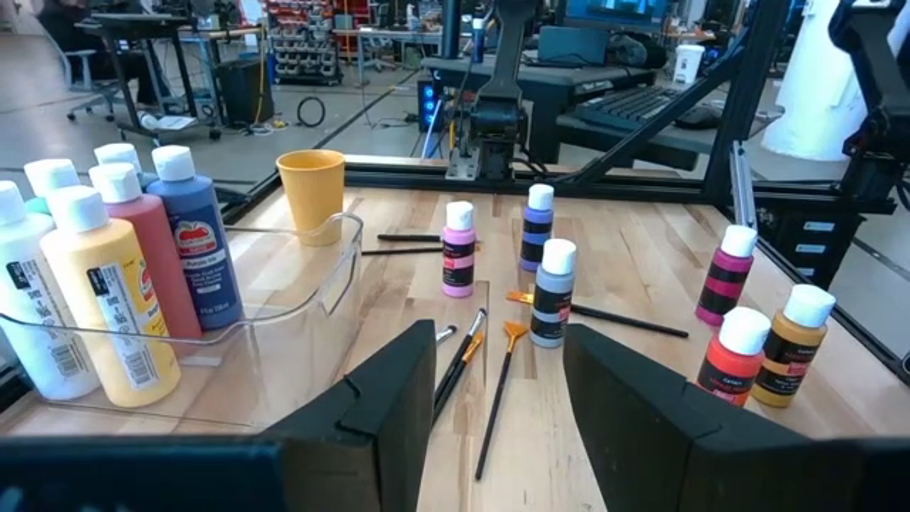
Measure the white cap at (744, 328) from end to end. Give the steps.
True span ≈ 3.1 cm
Edge pixels: (735, 352), (752, 309)
Span in the image = √((752 - 735)² + (352 - 309)²) = 46 px
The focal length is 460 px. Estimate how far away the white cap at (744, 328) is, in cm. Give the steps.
Distance = focal length · true span / span in the image = 460 · 3.1 / 46 = 31.0 cm
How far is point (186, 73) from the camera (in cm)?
337.2
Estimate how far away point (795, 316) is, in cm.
33.2
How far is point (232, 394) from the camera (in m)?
0.325
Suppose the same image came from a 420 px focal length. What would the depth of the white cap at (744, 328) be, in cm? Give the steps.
Distance = focal length · true span / span in the image = 420 · 3.1 / 46 = 28.3 cm
